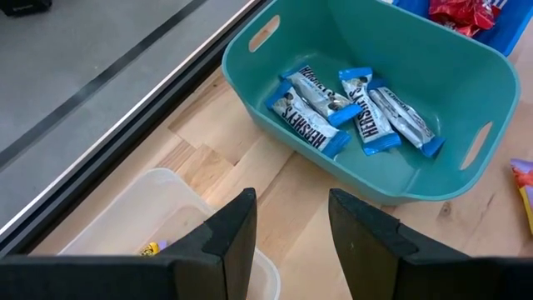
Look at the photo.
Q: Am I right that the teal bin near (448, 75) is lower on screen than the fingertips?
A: No.
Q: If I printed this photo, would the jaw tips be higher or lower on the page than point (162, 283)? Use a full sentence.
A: In the photo, the jaw tips appear higher than point (162, 283).
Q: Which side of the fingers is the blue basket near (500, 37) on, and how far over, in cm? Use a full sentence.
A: The lateral offset of the blue basket near (500, 37) from the gripper fingertips is 22.2 centimetres right.
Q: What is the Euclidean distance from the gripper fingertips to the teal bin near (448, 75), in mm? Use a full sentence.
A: From the fingertips, the distance to the teal bin near (448, 75) comes to 215 millimetres.
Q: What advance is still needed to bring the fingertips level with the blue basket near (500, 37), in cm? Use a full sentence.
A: The along-axis distance from the fingertips to the blue basket near (500, 37) works out to 19.5 centimetres.
